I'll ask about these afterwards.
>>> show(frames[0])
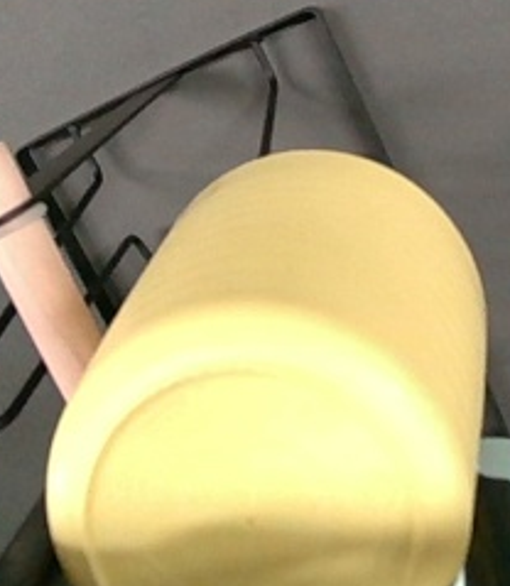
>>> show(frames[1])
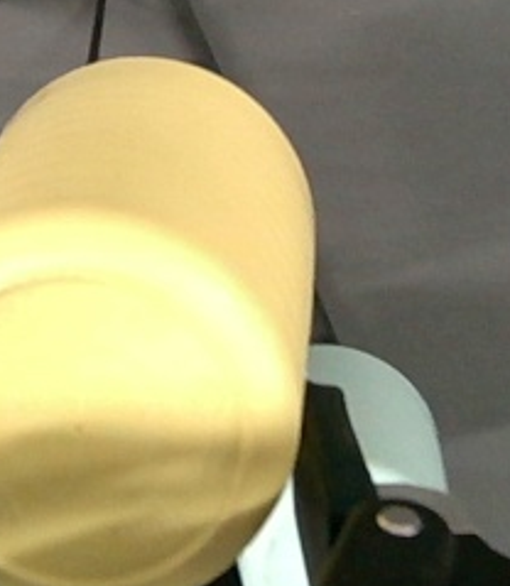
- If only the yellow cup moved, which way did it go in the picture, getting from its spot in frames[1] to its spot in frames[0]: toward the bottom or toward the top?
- toward the bottom
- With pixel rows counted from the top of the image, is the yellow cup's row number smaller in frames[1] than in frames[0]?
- yes
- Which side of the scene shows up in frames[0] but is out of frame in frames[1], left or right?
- left
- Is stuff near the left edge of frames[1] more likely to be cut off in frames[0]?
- no
